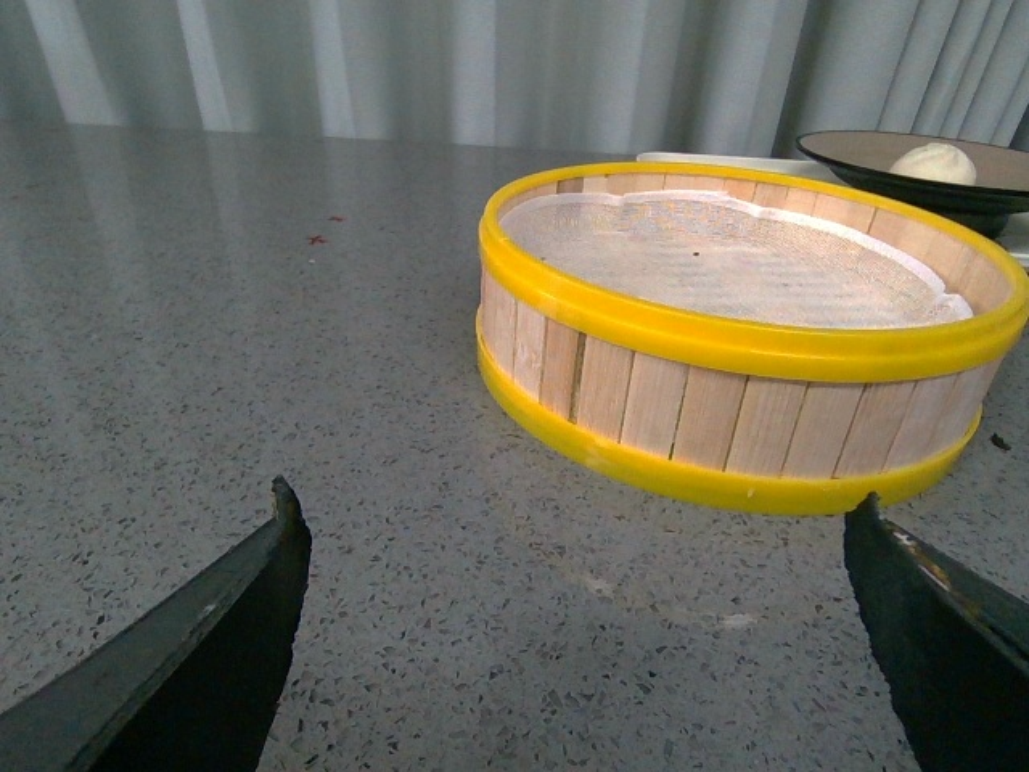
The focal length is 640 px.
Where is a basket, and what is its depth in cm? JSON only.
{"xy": [705, 409], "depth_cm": 20.2}
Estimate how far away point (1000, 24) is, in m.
0.63
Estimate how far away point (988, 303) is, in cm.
24.7
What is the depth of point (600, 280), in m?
0.31
